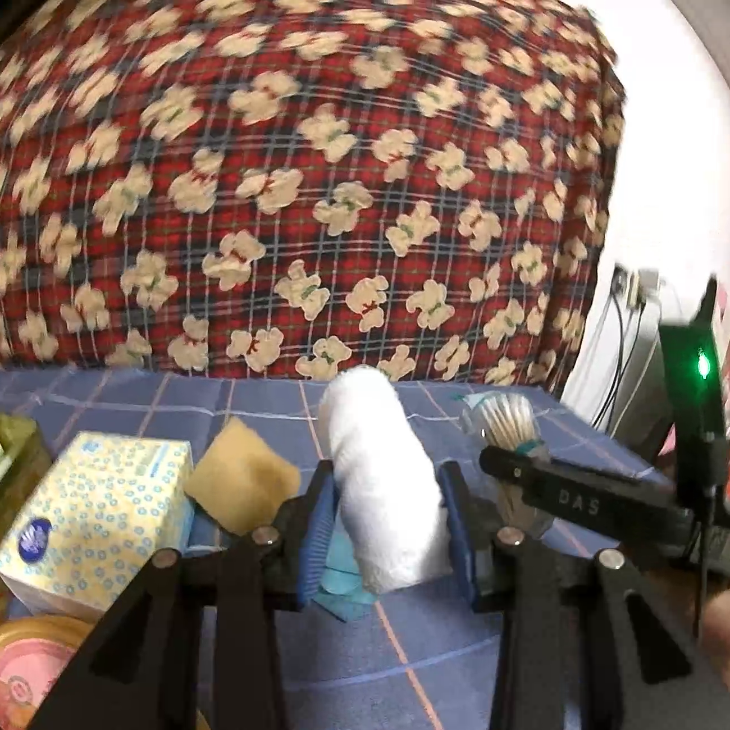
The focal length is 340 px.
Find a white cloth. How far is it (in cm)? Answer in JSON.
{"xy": [393, 515], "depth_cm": 9.1}
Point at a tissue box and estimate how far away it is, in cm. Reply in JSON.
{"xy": [112, 503], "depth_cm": 12.1}
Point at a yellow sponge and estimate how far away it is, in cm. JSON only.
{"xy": [240, 480], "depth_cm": 17.9}
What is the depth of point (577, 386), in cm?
69.2
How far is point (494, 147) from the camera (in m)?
0.410
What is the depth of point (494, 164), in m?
0.419
